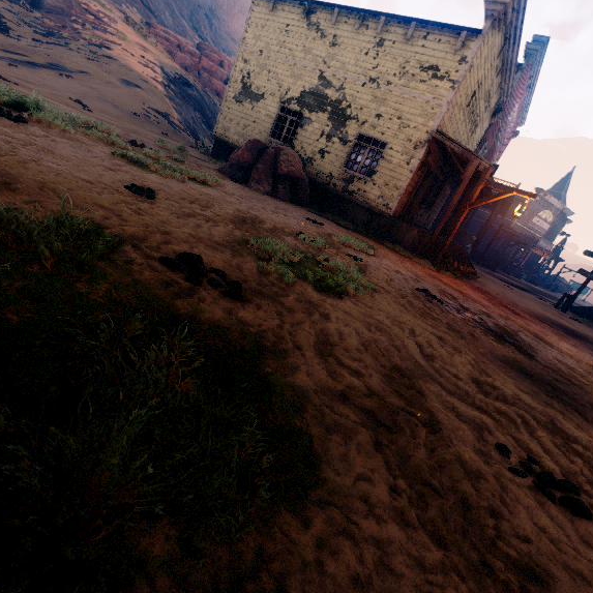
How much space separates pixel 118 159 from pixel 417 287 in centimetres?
678

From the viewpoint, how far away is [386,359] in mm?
2977

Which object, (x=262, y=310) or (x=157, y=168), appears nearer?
(x=262, y=310)

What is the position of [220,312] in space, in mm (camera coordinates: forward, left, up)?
(2465, 572, -114)

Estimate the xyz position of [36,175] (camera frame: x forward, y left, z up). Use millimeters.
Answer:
(3418, 2775, 1293)

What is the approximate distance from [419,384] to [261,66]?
54.3ft

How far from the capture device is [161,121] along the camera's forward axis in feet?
63.6

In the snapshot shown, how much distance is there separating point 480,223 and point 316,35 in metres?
30.9

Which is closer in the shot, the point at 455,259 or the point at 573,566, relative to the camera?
the point at 573,566

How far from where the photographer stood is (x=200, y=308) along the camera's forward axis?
236cm

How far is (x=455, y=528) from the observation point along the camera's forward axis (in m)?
1.60

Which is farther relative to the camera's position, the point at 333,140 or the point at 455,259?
the point at 455,259

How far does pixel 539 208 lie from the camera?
37.5 meters

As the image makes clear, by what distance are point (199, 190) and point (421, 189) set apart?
11152 millimetres

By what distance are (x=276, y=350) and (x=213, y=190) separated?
21.3 feet

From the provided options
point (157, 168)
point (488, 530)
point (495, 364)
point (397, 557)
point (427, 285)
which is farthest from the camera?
point (427, 285)

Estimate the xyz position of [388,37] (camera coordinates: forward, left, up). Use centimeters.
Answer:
(1215, -333, 944)

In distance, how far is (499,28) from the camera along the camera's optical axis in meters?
11.2

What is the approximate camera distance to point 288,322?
288 centimetres

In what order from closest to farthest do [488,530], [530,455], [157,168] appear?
[488,530] → [530,455] → [157,168]

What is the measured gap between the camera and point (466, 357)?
401 cm

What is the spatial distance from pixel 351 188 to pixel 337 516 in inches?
527

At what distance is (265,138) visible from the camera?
15.1 meters
